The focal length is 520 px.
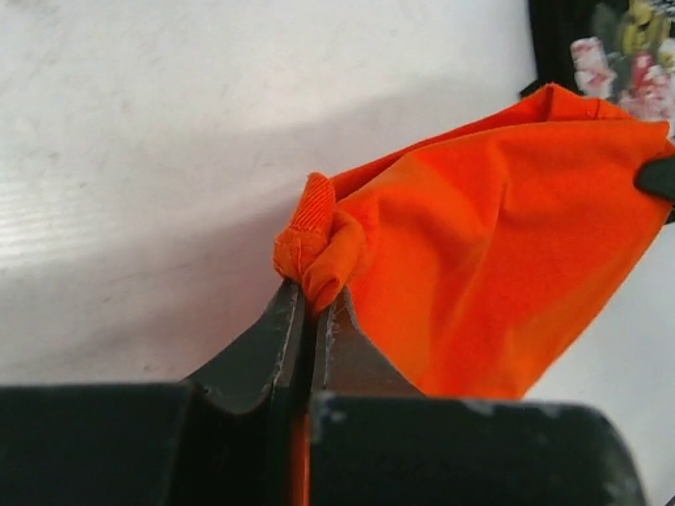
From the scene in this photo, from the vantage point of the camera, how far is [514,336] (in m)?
0.212

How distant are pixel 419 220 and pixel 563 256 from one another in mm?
83

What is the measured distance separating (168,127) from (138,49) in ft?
0.124

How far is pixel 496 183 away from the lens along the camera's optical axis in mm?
206

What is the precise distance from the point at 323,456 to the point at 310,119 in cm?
26.8

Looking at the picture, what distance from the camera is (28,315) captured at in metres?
0.206

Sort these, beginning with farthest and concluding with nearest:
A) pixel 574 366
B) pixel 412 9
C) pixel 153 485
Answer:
pixel 574 366 → pixel 412 9 → pixel 153 485

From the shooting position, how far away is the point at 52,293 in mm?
211

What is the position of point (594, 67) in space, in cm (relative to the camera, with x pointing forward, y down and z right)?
(41.4, -15.2, 21.0)

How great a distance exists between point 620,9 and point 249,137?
1.149 ft

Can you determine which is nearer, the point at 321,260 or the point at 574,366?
the point at 321,260

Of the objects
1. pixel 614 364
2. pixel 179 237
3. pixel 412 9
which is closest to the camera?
pixel 179 237

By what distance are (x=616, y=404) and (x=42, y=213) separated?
17.93 inches

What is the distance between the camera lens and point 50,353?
210mm

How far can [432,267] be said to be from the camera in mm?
186

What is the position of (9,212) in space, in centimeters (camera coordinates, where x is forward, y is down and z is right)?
(20.3, -1.6, -13.2)

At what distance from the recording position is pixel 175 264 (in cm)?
24.0

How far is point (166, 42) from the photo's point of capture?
0.240m

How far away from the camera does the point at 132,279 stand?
0.229m

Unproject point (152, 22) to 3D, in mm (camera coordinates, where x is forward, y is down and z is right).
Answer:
(237, -109, -87)

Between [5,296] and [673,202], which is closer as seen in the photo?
[5,296]

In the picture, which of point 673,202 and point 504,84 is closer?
point 673,202

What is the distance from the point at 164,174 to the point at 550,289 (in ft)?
0.591
